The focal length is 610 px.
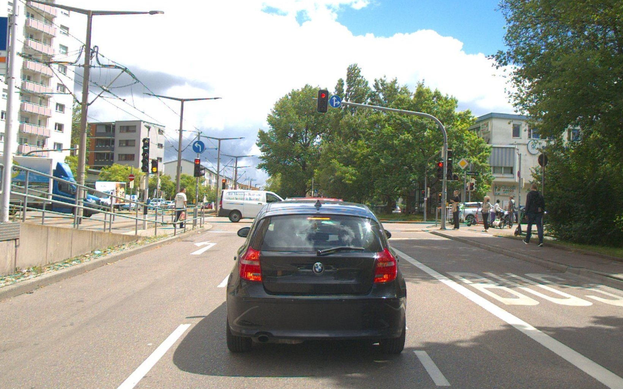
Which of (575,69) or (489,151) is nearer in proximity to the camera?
(575,69)

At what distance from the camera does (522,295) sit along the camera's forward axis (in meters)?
9.62

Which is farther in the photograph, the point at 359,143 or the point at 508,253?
the point at 359,143

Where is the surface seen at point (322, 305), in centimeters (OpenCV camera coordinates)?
(9, 90, 521)

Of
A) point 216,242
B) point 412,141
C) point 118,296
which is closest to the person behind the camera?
point 118,296

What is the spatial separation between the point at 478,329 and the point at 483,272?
19.2 feet

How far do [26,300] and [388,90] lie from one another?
67733mm

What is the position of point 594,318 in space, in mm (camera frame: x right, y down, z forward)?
(3640, 1518, 7796)

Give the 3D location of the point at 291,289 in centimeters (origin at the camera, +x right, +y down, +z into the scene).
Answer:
(-17, 78, 527)

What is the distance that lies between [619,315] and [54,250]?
961cm

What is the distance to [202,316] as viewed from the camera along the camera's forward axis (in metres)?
7.57

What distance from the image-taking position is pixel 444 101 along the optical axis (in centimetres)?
6126

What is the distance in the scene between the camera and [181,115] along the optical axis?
52.8m

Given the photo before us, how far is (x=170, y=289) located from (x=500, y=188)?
57.9 meters

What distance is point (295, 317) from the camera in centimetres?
512

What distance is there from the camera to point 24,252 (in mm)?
10376

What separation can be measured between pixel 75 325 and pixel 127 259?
737 centimetres

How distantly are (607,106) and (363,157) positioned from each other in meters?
48.6

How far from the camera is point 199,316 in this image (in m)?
7.61

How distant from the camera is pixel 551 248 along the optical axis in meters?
17.9

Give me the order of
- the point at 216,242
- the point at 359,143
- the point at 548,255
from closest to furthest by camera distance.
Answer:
the point at 548,255 < the point at 216,242 < the point at 359,143

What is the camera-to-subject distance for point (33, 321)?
724 cm

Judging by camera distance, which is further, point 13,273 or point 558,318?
point 13,273
